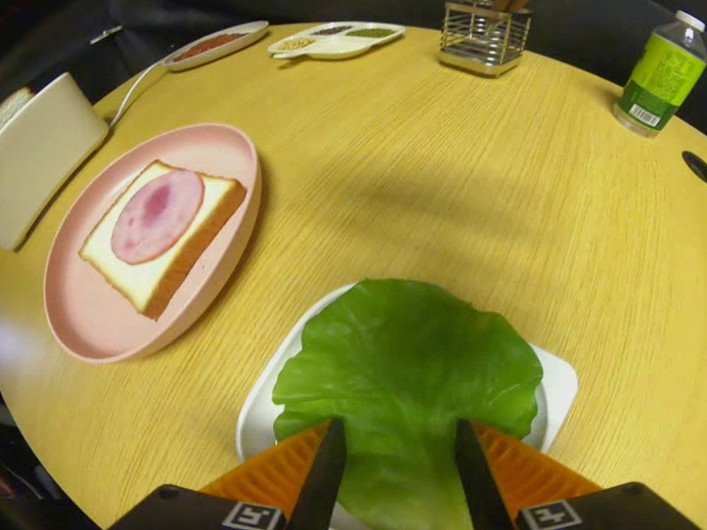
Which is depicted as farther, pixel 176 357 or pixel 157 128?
pixel 157 128

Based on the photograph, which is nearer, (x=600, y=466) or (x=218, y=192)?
(x=600, y=466)

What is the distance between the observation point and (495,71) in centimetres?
27.5

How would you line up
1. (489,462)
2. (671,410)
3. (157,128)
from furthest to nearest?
(157,128) > (671,410) > (489,462)

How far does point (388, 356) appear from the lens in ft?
0.472

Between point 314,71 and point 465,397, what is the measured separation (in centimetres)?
40.3

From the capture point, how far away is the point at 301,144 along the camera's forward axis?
26.1 cm

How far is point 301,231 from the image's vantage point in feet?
0.707

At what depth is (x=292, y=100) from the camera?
0.303m

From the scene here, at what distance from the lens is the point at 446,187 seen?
0.706 ft

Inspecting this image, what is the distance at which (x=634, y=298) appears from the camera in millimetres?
154

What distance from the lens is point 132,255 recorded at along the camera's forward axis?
197 millimetres

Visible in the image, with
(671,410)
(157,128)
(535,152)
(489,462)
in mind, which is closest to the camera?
(489,462)

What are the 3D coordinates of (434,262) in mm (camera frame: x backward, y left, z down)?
(-189, -46, -2)

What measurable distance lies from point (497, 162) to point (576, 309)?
0.439 feet

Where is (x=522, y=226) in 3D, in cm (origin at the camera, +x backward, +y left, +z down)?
(-19.1, -10.4, -3.0)

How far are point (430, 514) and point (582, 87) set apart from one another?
470 mm

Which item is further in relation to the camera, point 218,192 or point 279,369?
point 218,192

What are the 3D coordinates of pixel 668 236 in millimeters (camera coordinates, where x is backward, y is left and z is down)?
(-169, -233, -34)

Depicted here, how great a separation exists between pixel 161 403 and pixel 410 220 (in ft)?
0.694

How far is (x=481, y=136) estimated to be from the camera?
238 mm

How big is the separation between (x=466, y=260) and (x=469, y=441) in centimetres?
11.5

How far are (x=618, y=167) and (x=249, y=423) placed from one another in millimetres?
339
